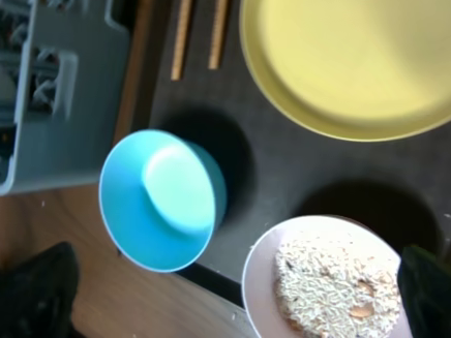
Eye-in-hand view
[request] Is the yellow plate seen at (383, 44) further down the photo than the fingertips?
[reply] No.
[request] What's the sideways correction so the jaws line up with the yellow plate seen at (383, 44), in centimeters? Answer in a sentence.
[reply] Seen from the wrist camera, the yellow plate is offset from the fingertips by 10.7 centimetres to the right.
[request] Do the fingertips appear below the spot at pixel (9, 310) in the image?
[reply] No.
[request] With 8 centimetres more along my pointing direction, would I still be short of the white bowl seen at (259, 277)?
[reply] yes
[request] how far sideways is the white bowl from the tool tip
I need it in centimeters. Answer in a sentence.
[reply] The off-center distance of the white bowl from the gripper centerline is 2.0 centimetres to the right.
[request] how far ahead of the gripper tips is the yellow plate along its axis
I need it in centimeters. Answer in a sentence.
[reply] Depth-wise, along the approach, the yellow plate lies in front of the fingers by 18.1 centimetres.
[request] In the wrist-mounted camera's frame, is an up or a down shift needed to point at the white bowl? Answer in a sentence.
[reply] To point right at the white bowl, the image-frame shift for the gripper is down.
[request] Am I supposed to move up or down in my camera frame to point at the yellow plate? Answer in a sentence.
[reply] In the wrist camera frame, the gripper points at the yellow plate by going up.
